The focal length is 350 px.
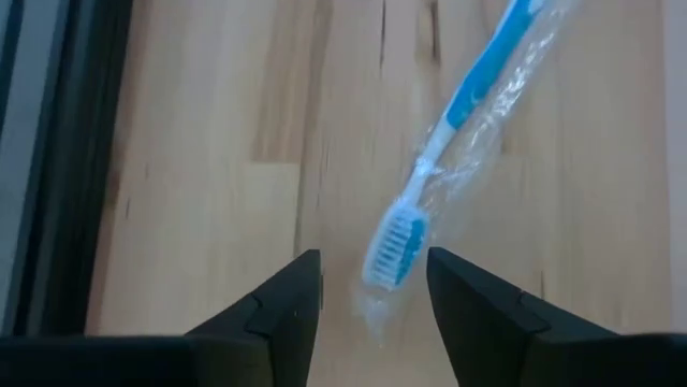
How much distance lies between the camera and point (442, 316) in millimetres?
93

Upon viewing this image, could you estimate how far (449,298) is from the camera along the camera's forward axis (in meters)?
0.088

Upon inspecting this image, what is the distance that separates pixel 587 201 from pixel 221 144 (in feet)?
0.472

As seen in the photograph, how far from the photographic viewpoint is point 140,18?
167 mm

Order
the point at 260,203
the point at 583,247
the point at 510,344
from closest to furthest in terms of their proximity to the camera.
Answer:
the point at 510,344
the point at 583,247
the point at 260,203

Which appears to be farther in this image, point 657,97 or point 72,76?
point 72,76

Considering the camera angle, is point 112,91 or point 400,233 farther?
point 112,91

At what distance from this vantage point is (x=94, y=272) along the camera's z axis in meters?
0.156

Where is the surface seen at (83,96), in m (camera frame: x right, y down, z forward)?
(-0.116, -0.044, 0.152)

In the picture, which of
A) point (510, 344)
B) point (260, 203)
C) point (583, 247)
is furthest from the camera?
point (260, 203)

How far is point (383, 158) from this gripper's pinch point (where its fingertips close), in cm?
4.3

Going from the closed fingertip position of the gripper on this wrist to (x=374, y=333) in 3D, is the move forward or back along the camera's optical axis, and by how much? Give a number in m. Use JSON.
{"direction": "forward", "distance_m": 0.020}

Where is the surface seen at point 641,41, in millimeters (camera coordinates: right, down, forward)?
(106, -55, 123)

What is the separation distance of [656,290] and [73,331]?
22.7cm

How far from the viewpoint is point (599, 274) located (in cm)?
11.7

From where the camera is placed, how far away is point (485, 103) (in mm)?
130

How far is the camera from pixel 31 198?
0.147 metres

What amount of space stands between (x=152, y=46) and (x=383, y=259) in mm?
147

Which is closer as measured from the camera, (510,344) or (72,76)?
(510,344)

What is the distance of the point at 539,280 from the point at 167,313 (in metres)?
0.147

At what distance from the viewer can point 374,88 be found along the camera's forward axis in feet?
0.460

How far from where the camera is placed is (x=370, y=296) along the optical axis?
131 mm

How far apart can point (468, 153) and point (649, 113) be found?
6.2 cm

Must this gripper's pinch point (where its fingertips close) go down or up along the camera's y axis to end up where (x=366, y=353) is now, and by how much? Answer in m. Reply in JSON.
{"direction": "down", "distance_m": 0.039}

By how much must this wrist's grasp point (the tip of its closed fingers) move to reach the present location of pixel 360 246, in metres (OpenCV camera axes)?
(-0.005, 0.000, 0.025)

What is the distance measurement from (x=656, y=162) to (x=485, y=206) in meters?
0.058

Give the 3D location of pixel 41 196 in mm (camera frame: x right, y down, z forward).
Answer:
(-130, 0, 147)
